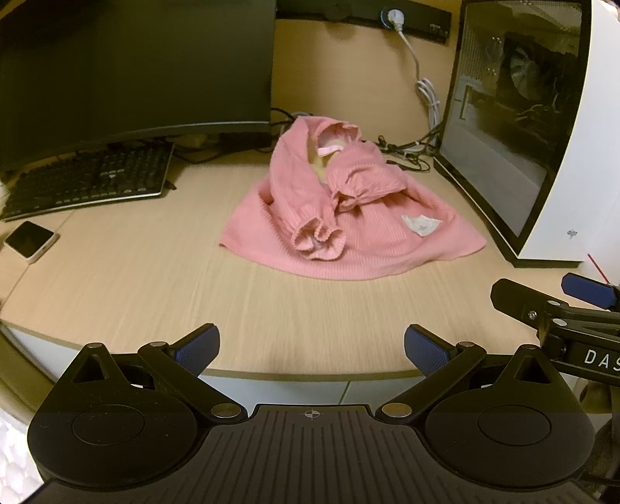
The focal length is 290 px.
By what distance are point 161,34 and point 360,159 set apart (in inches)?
16.03

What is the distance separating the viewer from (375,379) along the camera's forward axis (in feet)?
0.813

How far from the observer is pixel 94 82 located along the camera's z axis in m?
0.353

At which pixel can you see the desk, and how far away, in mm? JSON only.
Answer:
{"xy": [136, 279], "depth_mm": 307}

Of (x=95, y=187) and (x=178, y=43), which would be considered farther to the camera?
(x=95, y=187)

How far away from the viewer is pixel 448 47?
50.6 cm

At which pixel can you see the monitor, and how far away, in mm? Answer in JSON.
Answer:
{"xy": [132, 66], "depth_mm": 355}

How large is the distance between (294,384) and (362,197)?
25.9 centimetres

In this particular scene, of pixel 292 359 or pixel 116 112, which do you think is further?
pixel 116 112

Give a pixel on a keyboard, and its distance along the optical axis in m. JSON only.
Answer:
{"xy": [93, 178], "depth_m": 0.426}

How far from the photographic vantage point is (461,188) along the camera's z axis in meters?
0.566

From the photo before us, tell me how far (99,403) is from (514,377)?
114mm

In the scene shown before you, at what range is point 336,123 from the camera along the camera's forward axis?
1.842 ft

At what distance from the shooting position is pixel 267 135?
2.016ft

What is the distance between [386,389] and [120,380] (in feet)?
0.812

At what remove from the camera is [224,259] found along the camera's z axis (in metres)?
0.347

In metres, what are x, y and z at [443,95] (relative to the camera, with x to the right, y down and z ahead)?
(0.325, -0.399, 0.579)

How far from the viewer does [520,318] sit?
128 mm

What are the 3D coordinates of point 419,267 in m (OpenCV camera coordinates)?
(0.140, 0.012, 0.361)

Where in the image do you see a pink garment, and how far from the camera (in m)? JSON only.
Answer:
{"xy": [349, 209], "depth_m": 0.400}

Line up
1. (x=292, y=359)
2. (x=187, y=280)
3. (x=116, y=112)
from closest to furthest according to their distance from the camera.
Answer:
(x=292, y=359), (x=187, y=280), (x=116, y=112)
